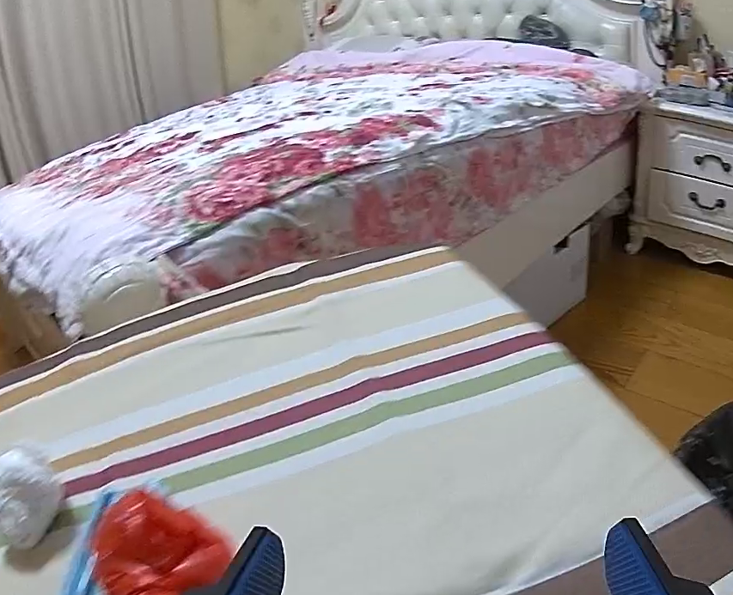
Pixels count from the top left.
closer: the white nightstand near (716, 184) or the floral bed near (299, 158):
The floral bed.
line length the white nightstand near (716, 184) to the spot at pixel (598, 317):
61.5 centimeters.
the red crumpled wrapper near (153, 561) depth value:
14.0 centimeters.
